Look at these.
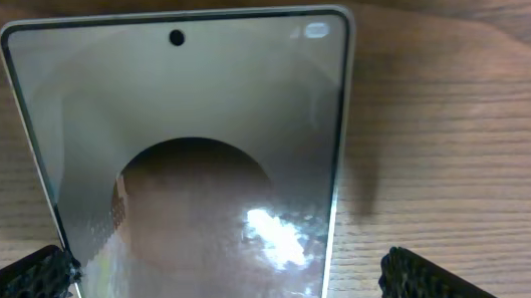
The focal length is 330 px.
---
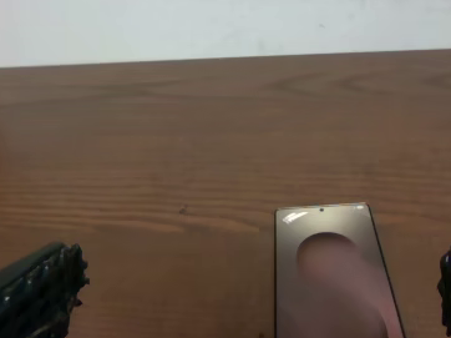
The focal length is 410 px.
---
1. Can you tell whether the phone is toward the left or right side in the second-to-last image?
left
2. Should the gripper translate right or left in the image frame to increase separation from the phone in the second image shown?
left
